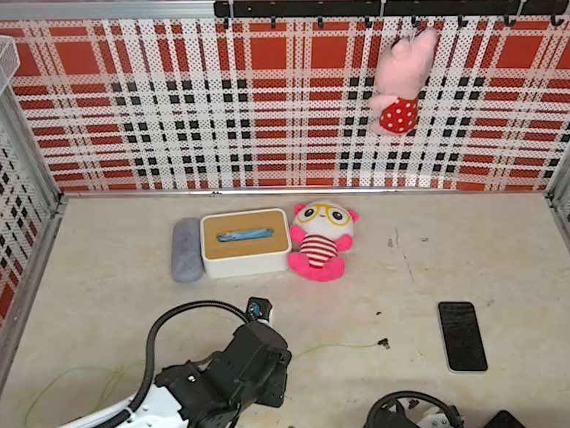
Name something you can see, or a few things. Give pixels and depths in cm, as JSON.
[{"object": "white-edged smartphone", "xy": [453, 315], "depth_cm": 99.4}, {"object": "grey oval pad", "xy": [188, 265], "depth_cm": 107.0}, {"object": "pink pig plush hanging", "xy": [403, 65], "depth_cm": 92.7}, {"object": "pink owl plush toy", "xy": [323, 230], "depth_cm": 108.1}, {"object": "black hook rail", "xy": [268, 9], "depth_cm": 90.1}]
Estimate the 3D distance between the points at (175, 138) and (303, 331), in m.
0.508
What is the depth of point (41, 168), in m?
1.184
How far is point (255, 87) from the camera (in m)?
1.077
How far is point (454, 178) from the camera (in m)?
1.269
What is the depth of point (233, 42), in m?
0.992
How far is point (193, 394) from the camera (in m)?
0.590
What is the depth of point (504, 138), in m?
1.175
